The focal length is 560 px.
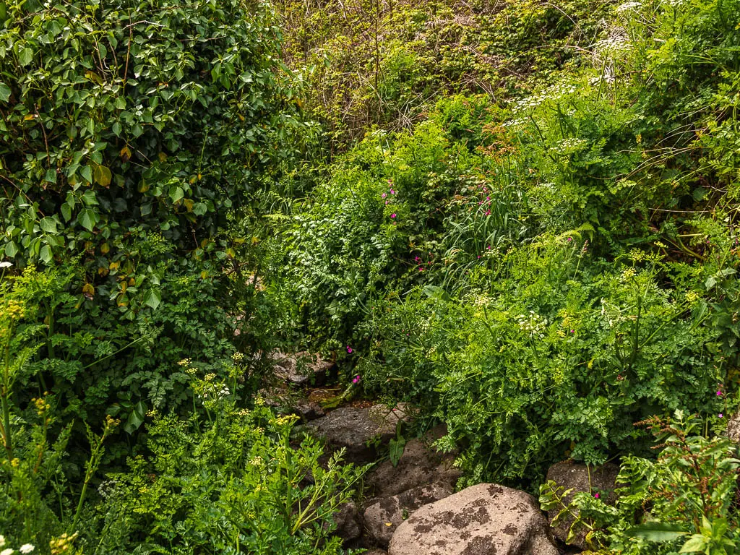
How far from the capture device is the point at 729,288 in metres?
2.68

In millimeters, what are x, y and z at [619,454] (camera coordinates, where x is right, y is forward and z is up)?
(1178, 2658, -837)

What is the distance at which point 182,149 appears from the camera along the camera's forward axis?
9.90 feet

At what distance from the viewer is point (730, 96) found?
3.37m

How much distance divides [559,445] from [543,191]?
160 cm

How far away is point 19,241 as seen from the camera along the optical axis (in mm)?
2633

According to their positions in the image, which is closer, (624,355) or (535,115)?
(624,355)

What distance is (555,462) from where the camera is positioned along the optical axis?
9.37ft

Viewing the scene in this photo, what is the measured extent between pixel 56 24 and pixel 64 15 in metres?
0.15

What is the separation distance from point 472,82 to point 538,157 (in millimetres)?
3477

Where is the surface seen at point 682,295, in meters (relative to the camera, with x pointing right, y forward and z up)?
(1.54, 2.77, -0.09)

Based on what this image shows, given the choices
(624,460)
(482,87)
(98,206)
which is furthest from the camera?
(482,87)

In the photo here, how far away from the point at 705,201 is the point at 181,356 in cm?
319

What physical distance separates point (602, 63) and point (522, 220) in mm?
1833

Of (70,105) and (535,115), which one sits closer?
(70,105)

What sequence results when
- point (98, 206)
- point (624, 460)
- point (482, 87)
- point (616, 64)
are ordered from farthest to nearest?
point (482, 87)
point (616, 64)
point (98, 206)
point (624, 460)

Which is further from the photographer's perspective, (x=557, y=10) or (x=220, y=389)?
(x=557, y=10)

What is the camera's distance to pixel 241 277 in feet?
11.4

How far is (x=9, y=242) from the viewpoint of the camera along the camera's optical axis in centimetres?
254

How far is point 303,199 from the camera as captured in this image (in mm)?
6867

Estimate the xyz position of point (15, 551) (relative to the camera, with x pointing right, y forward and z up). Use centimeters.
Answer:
(-105, 167, -81)

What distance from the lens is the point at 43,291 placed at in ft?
8.10

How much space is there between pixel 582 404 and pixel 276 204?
16.8 ft
